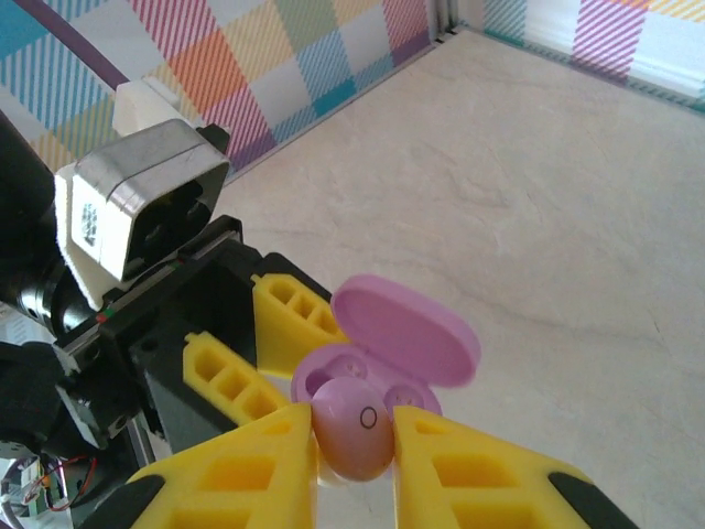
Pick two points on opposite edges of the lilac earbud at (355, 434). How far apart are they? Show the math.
Actual span ≈ 2.0 cm
Edge pixels: (336, 378), (371, 479)
Span in the image = √((371 - 336)² + (479 - 378)²) = 107 px
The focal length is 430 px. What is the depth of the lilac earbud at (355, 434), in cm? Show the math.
Depth = focal length × actual span / span in the image = 430 × 2.0 / 107 = 8.0 cm
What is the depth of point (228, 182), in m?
0.660
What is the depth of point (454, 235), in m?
0.491
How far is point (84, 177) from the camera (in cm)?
11.5
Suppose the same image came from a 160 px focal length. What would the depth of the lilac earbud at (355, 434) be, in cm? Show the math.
Depth = focal length × actual span / span in the image = 160 × 2.0 / 107 = 3.0 cm
